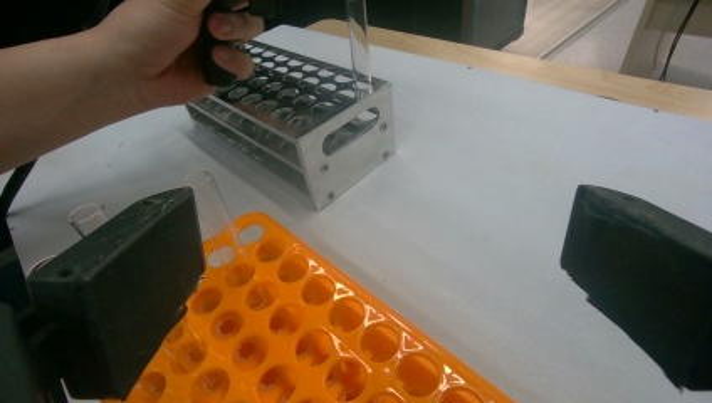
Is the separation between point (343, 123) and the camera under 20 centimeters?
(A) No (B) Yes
A
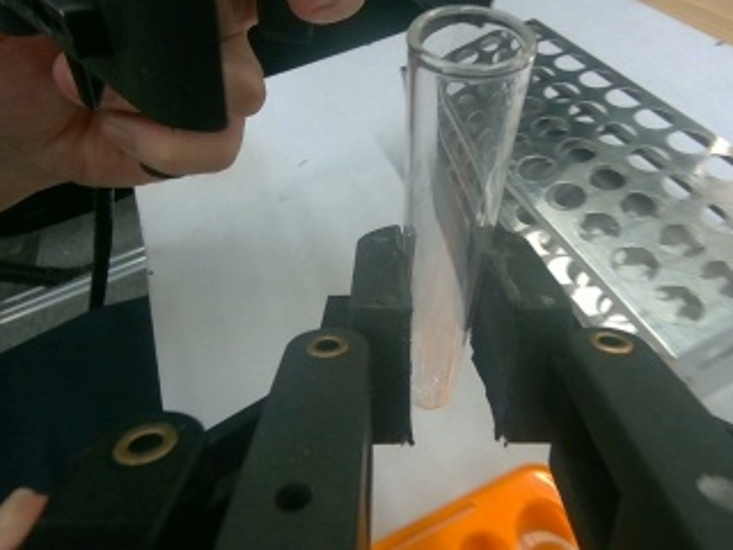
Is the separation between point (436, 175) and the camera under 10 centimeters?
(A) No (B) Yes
B
